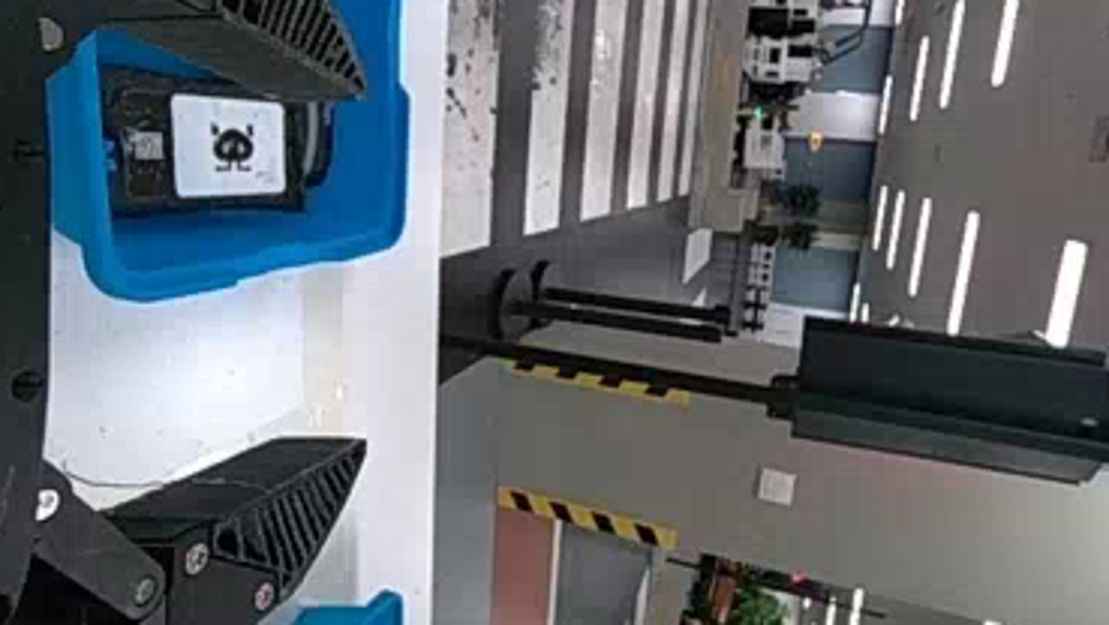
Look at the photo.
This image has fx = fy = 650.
### Jaw opening for the white label at (229, 130) (cm)? Number only.
6.0

### How far is the white label at (229, 130) from the blue bin at (166, 256) (cm)? Number only.
8.6

